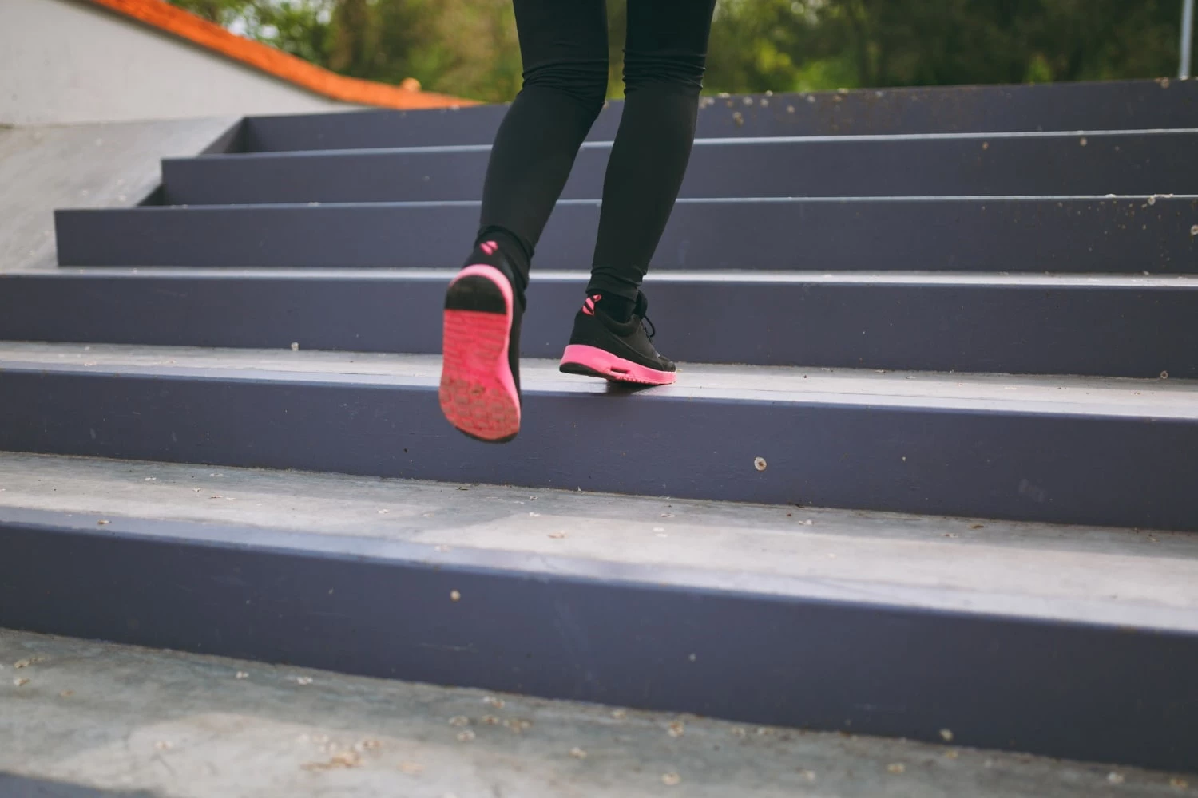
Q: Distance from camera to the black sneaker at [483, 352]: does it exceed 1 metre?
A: Yes
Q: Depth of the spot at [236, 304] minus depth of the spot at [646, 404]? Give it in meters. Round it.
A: 0.6 metres
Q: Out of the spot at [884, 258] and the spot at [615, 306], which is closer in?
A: The spot at [615, 306]
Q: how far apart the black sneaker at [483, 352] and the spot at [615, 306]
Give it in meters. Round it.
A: 0.3 metres
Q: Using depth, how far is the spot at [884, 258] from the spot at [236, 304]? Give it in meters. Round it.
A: 1.3 metres
